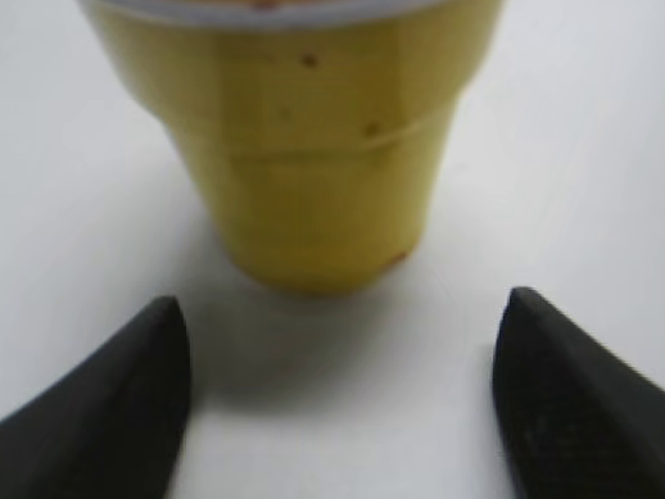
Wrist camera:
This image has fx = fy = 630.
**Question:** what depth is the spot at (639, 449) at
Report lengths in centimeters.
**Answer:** 7 centimeters

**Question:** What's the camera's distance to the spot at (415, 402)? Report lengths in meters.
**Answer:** 0.12 meters

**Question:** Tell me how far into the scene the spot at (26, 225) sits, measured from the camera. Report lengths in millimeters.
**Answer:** 156 millimeters

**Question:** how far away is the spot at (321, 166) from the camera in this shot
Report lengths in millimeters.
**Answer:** 95 millimeters

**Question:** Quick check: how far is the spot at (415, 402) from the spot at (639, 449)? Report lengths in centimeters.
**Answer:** 5 centimeters

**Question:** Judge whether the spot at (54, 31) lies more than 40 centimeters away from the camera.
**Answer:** nope

